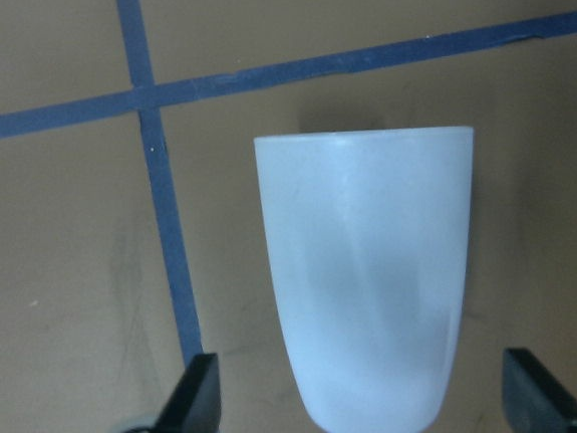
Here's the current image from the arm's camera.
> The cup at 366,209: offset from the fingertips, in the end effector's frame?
right by 0.4 cm, up by 5.1 cm, forward by 1.5 cm
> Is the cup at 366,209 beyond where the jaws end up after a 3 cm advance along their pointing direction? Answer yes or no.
no
